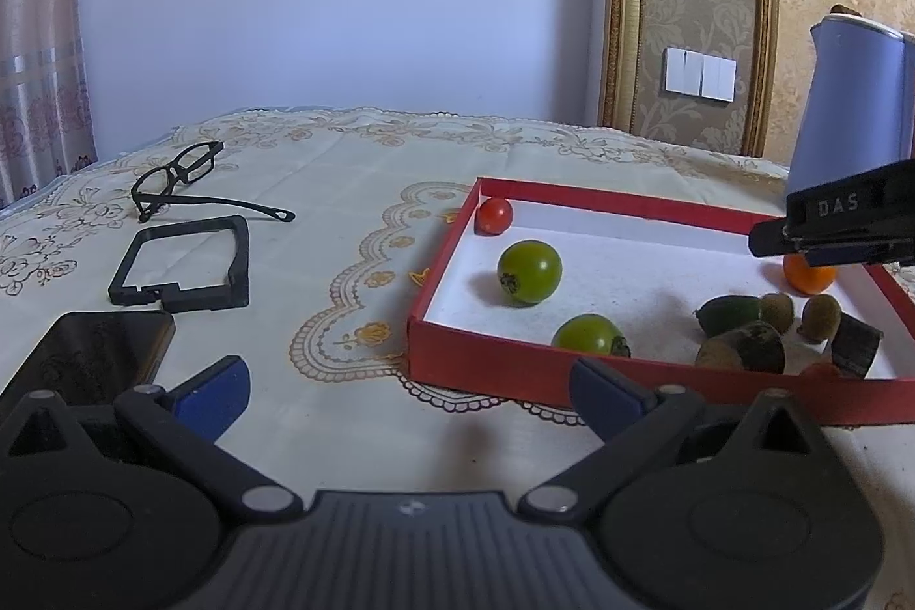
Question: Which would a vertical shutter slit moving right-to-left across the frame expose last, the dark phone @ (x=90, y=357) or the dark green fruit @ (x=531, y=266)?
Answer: The dark phone

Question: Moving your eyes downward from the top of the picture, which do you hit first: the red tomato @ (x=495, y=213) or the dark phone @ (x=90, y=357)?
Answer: The red tomato

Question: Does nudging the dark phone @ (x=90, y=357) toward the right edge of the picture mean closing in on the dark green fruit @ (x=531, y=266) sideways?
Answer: Yes

